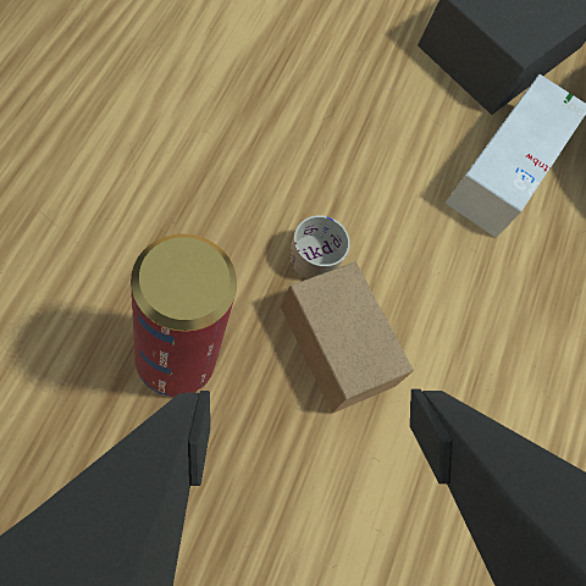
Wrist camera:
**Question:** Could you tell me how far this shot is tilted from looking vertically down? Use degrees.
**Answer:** About 25°.

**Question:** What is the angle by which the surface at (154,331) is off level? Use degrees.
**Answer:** About 90°.

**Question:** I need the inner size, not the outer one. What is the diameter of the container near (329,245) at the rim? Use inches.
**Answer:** About 1.4 in.

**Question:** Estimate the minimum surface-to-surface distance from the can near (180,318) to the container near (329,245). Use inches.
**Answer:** About 3.1 in.

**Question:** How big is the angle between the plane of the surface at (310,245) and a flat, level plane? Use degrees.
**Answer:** About 0°.

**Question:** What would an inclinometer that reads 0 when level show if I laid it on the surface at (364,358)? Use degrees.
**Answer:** About 0°.

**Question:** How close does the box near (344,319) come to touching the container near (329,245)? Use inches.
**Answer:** About 0.2 in.

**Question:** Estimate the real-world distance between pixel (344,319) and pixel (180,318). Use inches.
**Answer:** About 5.9 in.

